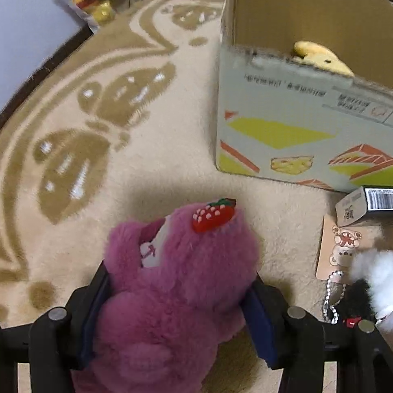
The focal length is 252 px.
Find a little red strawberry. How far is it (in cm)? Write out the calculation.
Location: (214, 213)
Edge pixels: (191, 226), (236, 205)
Span in the image = √((236 − 191)² + (226 − 205)²) = 50 px
Real span ≈ 1.9 cm
Distance = focal length × real span ÷ span in the image = 252 × 1.9 ÷ 50 = 9.6 cm
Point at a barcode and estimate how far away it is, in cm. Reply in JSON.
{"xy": [384, 201], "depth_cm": 11.8}
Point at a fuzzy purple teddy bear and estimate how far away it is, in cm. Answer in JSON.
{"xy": [172, 301], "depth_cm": 8.9}
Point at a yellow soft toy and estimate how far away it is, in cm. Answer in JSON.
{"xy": [322, 55], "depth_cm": 16.7}
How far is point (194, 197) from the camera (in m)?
0.181
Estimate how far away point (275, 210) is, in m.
0.172
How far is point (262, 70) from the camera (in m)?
0.085
